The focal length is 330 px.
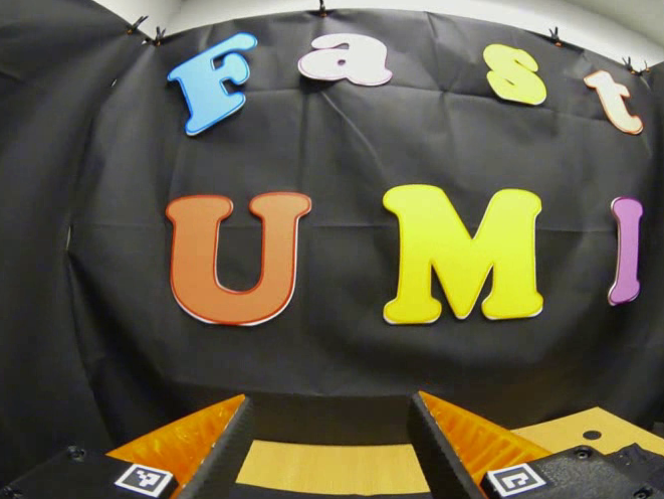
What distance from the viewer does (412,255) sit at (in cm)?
56.2

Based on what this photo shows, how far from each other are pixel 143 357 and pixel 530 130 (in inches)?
40.48

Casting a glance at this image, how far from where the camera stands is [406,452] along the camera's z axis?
21.18 inches

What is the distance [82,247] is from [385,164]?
68.1 centimetres

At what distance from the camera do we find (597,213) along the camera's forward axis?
0.556 metres

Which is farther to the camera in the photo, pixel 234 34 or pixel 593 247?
pixel 234 34

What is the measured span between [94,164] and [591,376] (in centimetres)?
133.3

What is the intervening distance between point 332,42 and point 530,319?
0.867 m

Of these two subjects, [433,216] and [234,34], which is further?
[234,34]

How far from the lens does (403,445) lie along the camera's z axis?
56.3cm

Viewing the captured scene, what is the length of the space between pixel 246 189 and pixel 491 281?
1.700ft

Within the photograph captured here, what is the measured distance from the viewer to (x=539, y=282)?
1.809ft

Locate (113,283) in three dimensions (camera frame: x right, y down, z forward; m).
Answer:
(-0.464, 0.073, 0.564)

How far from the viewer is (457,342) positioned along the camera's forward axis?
547 mm

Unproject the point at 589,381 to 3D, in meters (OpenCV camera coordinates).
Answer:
(0.636, 0.359, 0.539)

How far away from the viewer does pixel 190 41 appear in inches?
27.71

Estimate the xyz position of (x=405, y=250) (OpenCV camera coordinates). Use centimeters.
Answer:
(13.1, 0.0, 56.3)

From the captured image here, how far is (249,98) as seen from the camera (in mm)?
653

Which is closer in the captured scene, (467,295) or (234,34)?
(467,295)

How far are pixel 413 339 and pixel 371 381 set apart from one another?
0.396 feet

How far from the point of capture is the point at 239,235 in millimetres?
599
